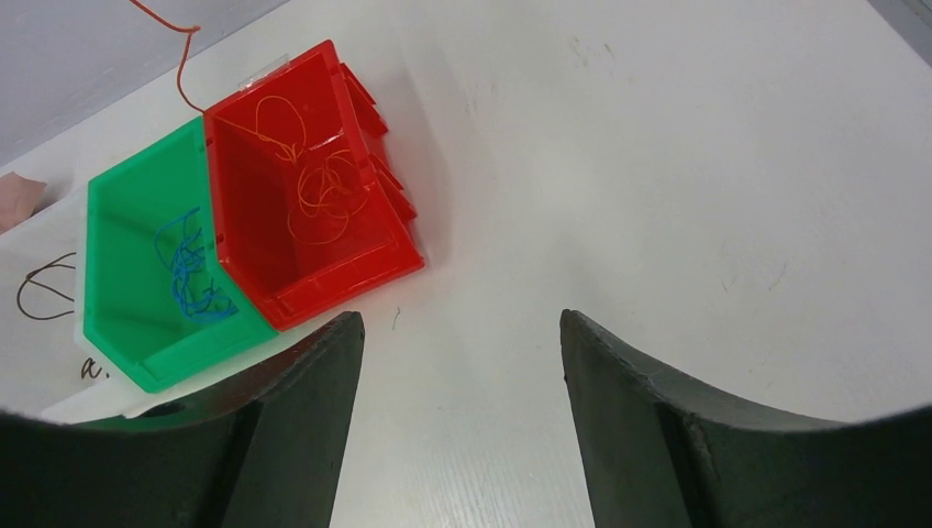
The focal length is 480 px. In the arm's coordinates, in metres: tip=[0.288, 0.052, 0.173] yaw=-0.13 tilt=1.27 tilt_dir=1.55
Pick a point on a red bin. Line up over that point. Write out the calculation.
Red bin: at (315, 213)
Spot straight below the gripper: (552, 382)
Gap right in the image ≈ -0.187 m
Gap up in the image ≈ 0.146 m
Image right, in the arm's axes = (cos(yaw), sin(yaw)) = (cos(-0.13), sin(-0.13)) = (0.992, -0.130)
Image up, in the arm's axes = (-sin(yaw), cos(yaw)) = (0.130, 0.992)
Move = gap right × image right + gap up × image up = -0.187 × (0.992, -0.130) + 0.146 × (0.130, 0.992) = (-0.167, 0.169) m
New position = tip + move = (0.288, 0.052) + (-0.167, 0.169) = (0.121, 0.221) m
Length of the move = √((-0.167)² + 0.169²) = 0.238 m
Lined up already (within 0.02 m)? 0.238 ≥ 0.02, so no
